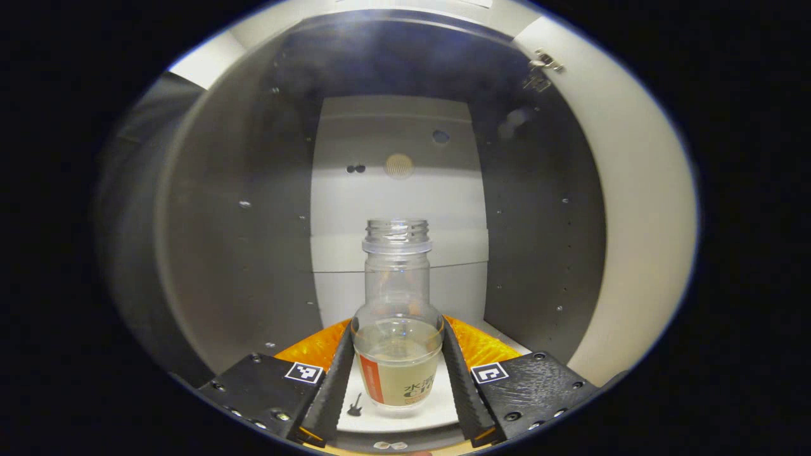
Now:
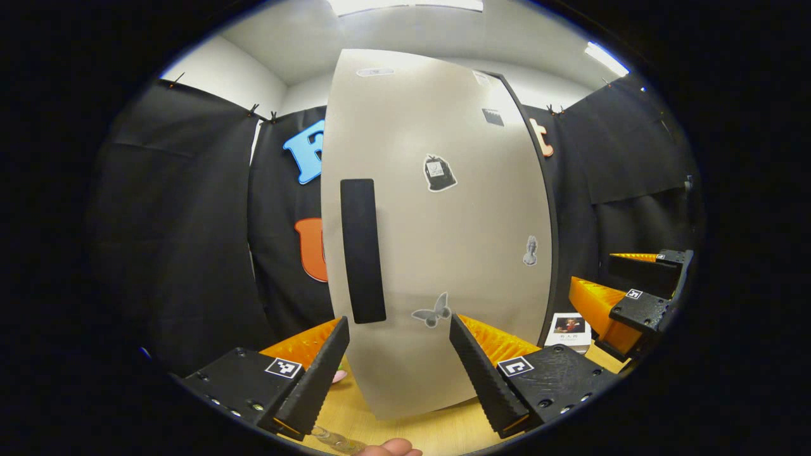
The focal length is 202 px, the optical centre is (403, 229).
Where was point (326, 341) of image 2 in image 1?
on the gripper
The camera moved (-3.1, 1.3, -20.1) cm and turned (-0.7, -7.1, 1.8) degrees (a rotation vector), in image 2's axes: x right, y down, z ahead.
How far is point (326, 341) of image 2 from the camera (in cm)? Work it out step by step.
In image 1: it moves with the camera, so can't triangulate
Estimated depth ≈ 9.9 cm
